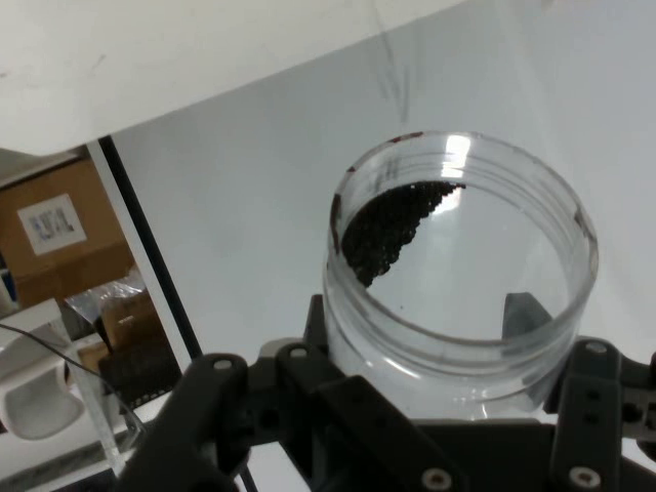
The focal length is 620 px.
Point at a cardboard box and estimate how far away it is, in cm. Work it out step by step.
Pixel: (60, 235)
Edges: (37, 177), (80, 291)
Span in the image = √((80 - 37)² + (291 - 177)²) = 122 px
Real span ≈ 22.4 cm
Depth = focal length · real span / span in the image = 620 · 22.4 / 122 = 113.8 cm
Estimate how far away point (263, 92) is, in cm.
104.0
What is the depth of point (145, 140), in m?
1.051
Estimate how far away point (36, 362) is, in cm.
173.9
